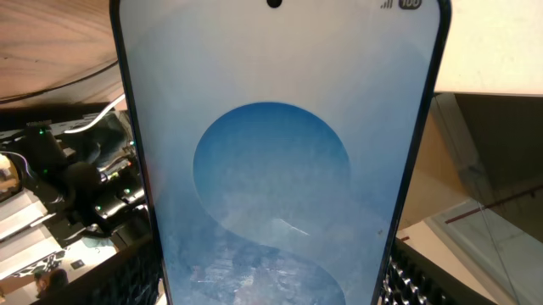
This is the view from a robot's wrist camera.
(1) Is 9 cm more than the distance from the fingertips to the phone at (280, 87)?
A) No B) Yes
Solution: B) Yes
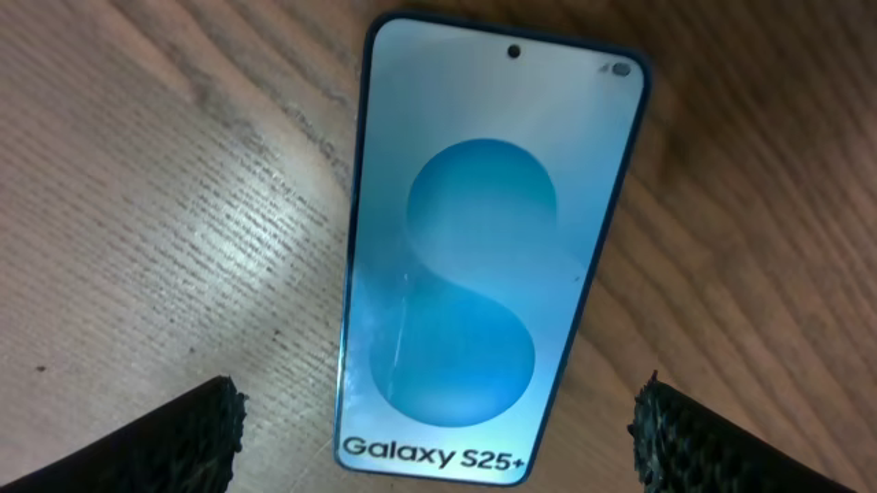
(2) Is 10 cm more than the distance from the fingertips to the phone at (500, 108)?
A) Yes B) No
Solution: A) Yes
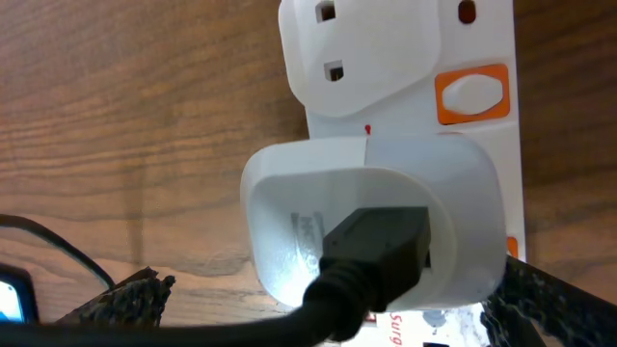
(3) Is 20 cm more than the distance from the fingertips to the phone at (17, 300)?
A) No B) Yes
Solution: A) No
